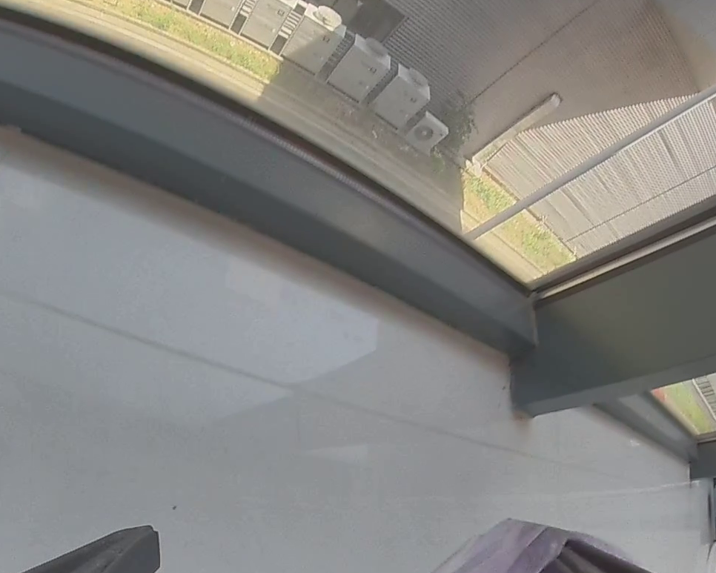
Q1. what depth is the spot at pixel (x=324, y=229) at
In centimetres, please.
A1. 37 cm

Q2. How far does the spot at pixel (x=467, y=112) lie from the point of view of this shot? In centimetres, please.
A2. 36 cm

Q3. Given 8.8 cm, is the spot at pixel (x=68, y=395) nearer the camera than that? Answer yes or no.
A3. no

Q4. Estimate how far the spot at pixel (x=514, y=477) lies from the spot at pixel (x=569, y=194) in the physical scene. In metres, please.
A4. 0.36 m

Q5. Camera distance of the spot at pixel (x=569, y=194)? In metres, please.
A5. 0.42 m

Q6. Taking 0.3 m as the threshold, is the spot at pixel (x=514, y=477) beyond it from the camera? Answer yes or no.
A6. yes

